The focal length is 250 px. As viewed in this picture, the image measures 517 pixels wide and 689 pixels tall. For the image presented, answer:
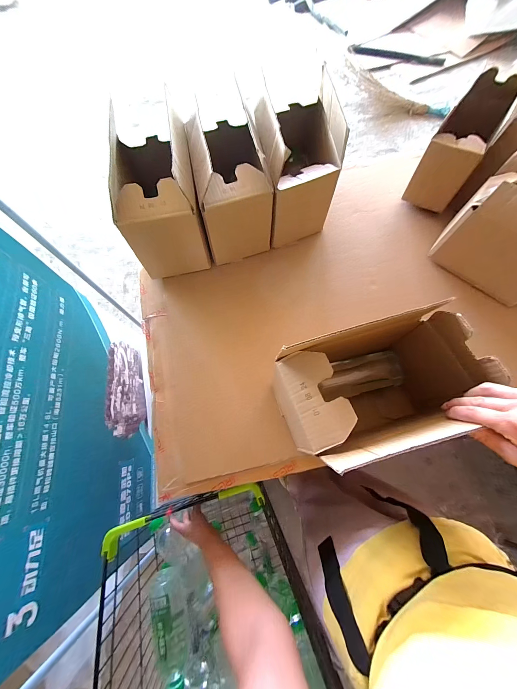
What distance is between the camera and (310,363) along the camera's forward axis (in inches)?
12.42

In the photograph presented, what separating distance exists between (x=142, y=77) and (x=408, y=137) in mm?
1855

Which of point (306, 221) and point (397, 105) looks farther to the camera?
point (397, 105)

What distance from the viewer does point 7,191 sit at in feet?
4.335

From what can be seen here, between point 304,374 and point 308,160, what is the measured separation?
1.802 ft

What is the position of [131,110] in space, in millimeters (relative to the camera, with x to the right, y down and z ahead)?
(-857, -1582, 1701)

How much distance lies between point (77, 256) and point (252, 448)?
5.396ft

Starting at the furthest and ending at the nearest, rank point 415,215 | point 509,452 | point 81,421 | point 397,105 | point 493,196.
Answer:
point 397,105 > point 81,421 > point 415,215 > point 493,196 > point 509,452

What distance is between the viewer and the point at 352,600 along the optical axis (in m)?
0.353

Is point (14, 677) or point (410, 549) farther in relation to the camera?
point (14, 677)

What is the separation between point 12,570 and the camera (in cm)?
45.9

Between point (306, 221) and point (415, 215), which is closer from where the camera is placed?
point (306, 221)

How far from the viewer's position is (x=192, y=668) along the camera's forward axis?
568mm

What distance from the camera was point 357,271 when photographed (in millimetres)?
577

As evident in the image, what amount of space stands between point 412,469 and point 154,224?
1494 mm

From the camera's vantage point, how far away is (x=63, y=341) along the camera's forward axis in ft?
2.101

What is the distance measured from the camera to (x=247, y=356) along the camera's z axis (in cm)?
53.6

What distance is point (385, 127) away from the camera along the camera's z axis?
70.66 inches

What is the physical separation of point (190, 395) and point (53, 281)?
19.25 inches

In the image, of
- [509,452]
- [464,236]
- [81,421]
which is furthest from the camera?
[81,421]

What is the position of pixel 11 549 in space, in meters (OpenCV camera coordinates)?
(-0.454, 0.376, 0.463)

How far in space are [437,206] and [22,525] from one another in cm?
110.1

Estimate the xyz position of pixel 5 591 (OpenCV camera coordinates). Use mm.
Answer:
(-445, 436, 444)
